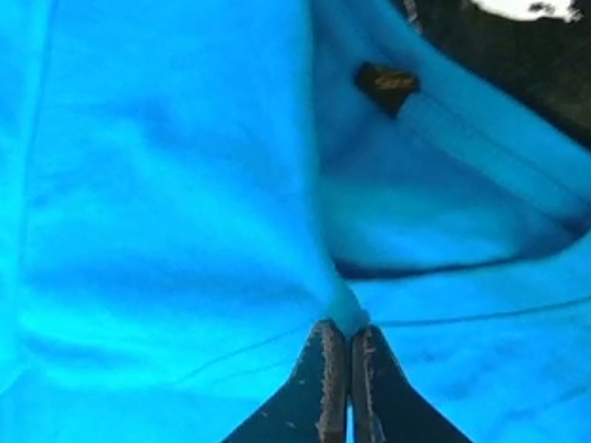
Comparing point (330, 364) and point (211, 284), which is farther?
point (211, 284)

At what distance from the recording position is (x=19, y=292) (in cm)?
30.4

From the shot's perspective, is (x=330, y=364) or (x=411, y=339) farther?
(x=411, y=339)

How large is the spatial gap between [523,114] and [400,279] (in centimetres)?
6.4

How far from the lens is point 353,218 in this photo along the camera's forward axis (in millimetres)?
235

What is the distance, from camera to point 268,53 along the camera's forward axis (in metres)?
0.224

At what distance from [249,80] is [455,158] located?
0.221ft

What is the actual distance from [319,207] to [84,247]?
0.323 feet

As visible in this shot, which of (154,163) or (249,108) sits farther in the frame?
(154,163)

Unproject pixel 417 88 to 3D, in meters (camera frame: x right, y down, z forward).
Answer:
(0.036, -0.039, 0.217)

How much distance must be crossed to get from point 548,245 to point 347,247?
0.063 metres

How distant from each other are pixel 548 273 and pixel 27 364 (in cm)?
22.2

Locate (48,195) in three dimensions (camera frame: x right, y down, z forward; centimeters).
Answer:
(-9.1, -0.9, 28.4)

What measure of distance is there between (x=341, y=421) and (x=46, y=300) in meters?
0.223

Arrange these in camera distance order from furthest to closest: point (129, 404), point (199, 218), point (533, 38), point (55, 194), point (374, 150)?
1. point (129, 404)
2. point (55, 194)
3. point (199, 218)
4. point (374, 150)
5. point (533, 38)

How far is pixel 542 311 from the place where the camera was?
0.214 meters

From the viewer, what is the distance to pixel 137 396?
0.298 m

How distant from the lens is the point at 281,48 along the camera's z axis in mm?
221

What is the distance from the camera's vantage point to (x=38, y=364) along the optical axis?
1.039ft

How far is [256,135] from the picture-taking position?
0.234 meters

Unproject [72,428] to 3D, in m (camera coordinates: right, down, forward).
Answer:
(-0.094, 0.088, 0.320)

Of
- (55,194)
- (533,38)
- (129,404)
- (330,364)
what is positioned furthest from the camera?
(129,404)

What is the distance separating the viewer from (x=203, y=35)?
9.23 inches
